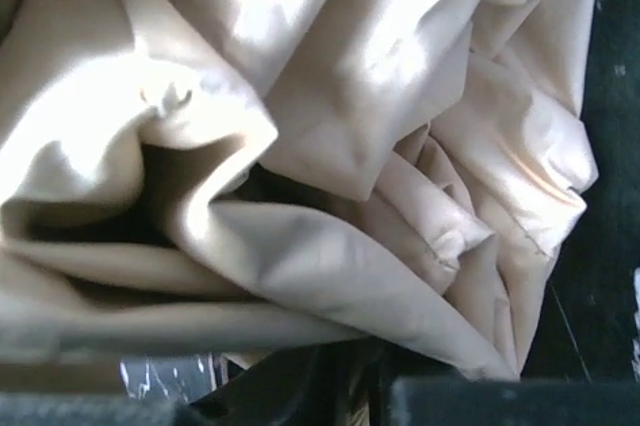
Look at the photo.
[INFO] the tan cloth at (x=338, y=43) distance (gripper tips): 8.2 centimetres
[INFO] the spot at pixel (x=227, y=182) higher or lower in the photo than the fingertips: higher
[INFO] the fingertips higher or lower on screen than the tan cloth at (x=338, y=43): lower
